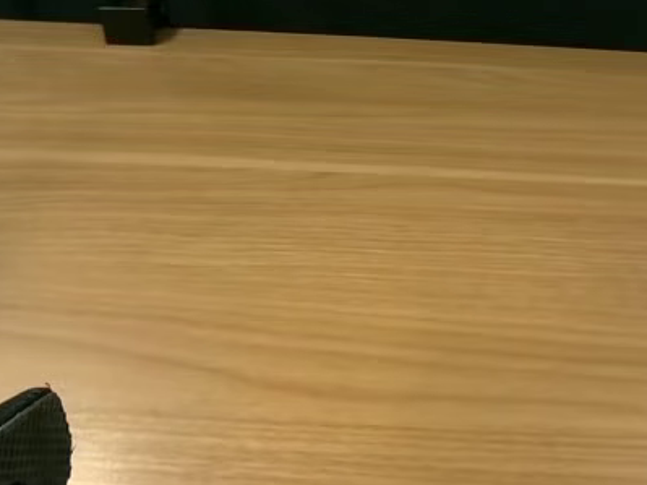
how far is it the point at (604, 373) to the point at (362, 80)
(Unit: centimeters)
The distance is about 32.0 cm.
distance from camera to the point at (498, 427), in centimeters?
26.6 cm, roughly.
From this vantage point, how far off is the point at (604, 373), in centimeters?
Depth: 28.6 cm.
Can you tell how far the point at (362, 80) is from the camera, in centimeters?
The camera is 51.9 cm from the point at (362, 80).
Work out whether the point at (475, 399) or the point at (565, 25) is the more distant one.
The point at (565, 25) is deeper.
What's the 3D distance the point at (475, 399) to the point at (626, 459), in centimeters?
I'd say 6.4 cm.
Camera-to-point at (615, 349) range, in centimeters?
The point at (615, 349) sits about 29.6 cm away.
